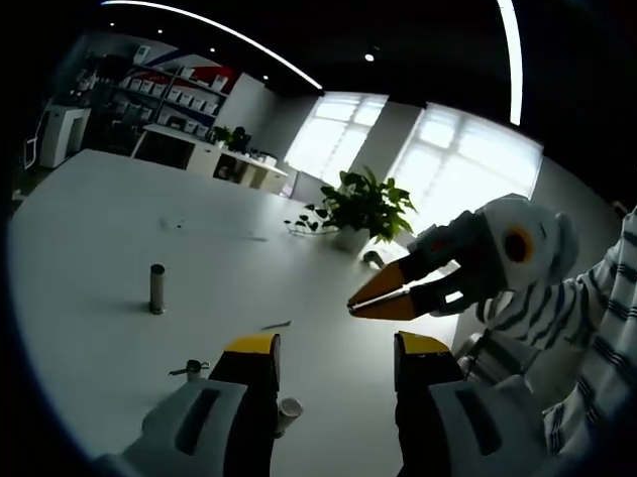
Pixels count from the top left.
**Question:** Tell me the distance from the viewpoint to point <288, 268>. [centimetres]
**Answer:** 51.5 centimetres

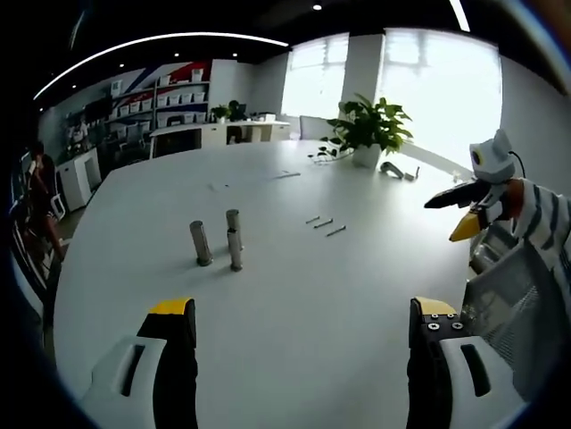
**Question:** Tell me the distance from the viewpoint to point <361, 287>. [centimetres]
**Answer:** 24.7 centimetres

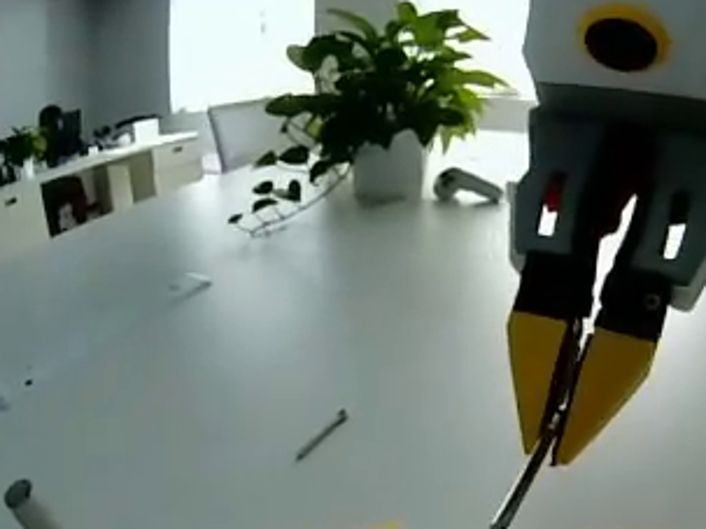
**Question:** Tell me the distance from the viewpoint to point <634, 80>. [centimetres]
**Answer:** 13.2 centimetres

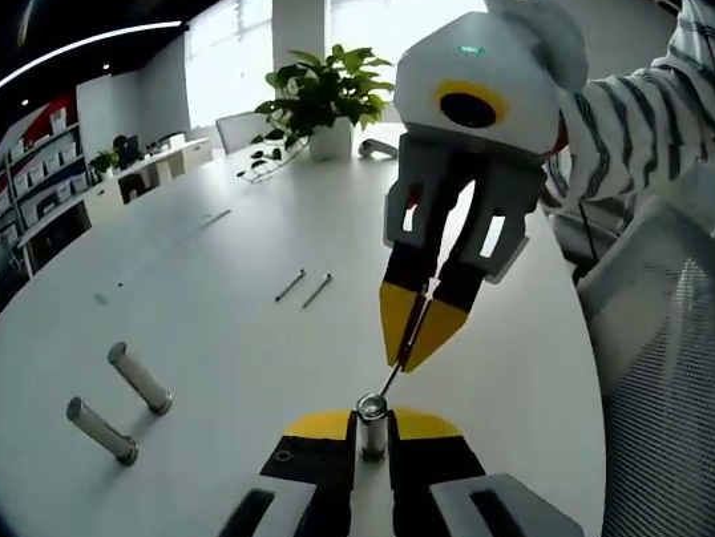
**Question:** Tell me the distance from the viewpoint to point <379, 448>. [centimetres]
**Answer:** 13.7 centimetres

